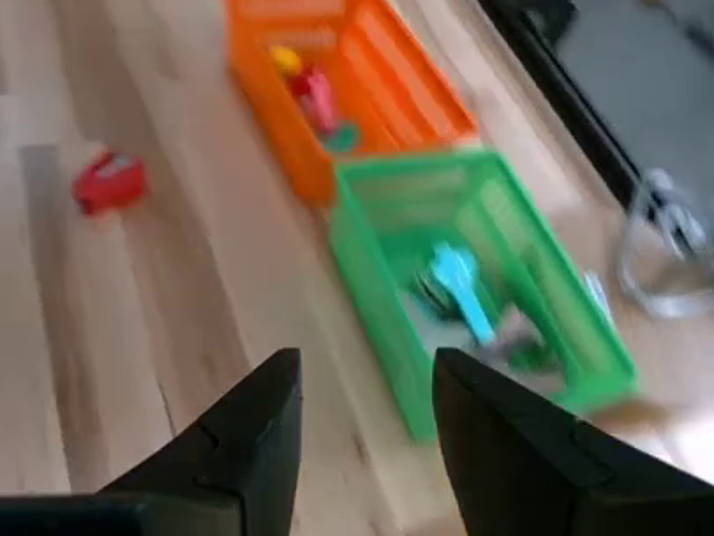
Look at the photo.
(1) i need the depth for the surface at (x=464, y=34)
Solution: 506 millimeters
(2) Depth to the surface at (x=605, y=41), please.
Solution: 2495 millimeters
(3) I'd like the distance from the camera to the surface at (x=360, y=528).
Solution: 259 millimeters
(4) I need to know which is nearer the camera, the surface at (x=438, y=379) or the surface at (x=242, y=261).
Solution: The surface at (x=438, y=379)
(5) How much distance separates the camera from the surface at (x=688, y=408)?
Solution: 320 millimeters
